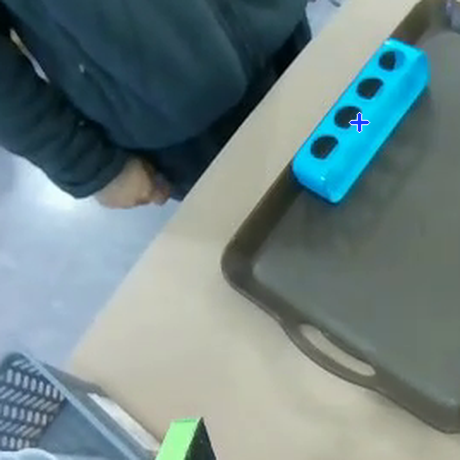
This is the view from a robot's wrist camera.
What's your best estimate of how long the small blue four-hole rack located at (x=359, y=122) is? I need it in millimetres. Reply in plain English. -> 178 mm end to end.
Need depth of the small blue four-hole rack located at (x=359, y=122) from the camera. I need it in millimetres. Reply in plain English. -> I'd estimate 576 mm.
